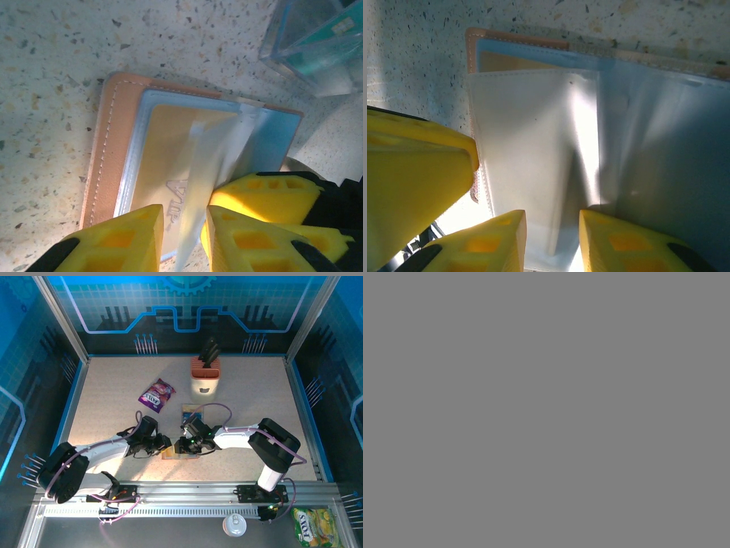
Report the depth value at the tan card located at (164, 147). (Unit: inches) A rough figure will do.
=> 4 inches.
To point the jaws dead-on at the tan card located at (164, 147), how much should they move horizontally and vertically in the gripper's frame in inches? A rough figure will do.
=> Go 0 inches left and 1 inch up.
